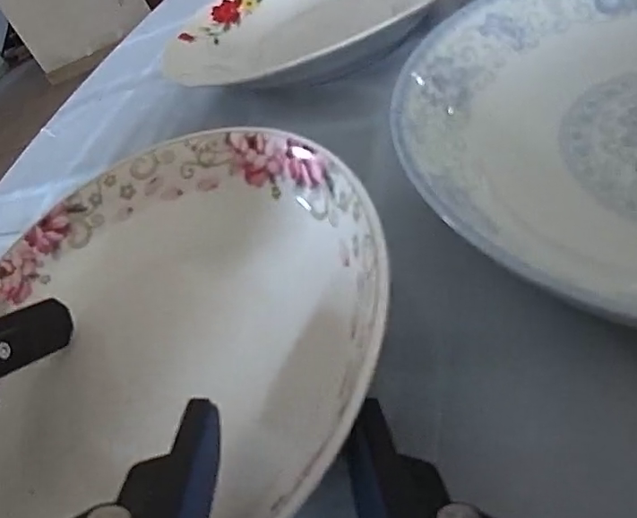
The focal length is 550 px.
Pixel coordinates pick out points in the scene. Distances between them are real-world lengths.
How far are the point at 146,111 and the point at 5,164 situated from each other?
10.902 feet

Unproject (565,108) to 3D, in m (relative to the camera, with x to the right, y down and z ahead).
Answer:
(0.086, -0.052, 0.171)

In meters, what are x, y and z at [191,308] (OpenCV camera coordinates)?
(-0.041, 0.016, 0.175)

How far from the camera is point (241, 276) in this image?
173 millimetres

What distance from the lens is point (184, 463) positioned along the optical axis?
8.9 centimetres

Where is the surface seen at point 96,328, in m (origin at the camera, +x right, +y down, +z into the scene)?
(-0.079, 0.025, 0.185)

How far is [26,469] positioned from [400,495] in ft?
0.428

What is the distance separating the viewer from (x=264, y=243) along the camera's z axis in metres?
0.174

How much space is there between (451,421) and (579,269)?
0.153 ft

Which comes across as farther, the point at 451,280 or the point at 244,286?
the point at 244,286

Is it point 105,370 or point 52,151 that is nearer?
point 105,370

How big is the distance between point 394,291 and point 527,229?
41 mm

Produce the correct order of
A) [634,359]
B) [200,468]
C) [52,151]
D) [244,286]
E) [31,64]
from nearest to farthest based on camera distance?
1. [200,468]
2. [634,359]
3. [244,286]
4. [52,151]
5. [31,64]

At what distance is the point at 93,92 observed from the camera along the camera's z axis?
1.307ft

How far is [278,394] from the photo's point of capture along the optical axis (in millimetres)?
140

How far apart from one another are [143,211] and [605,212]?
16.2 cm

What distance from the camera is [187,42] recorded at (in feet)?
0.985

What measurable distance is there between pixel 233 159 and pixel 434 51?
8.0 cm

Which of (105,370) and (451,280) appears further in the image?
(105,370)

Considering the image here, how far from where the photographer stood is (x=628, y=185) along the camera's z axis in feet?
0.461

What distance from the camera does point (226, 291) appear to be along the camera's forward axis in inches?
6.81

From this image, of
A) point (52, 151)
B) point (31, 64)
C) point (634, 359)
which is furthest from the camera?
point (31, 64)

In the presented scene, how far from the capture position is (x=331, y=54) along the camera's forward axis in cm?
21.1
